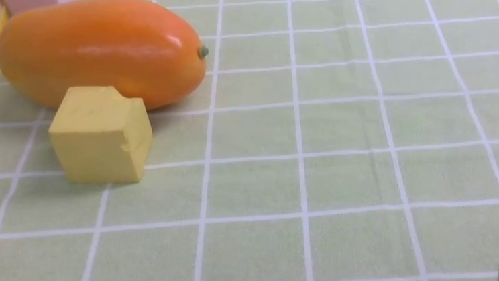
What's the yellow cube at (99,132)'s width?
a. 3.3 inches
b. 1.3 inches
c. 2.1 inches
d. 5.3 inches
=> c
